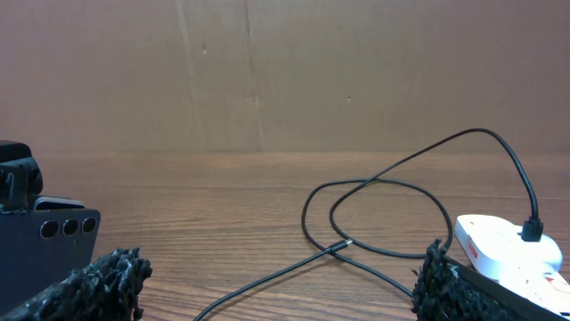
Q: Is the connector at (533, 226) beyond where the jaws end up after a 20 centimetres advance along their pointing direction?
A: Nope
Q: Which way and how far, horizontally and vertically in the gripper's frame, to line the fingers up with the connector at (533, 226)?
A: Right 9.0 inches, down 3.7 inches
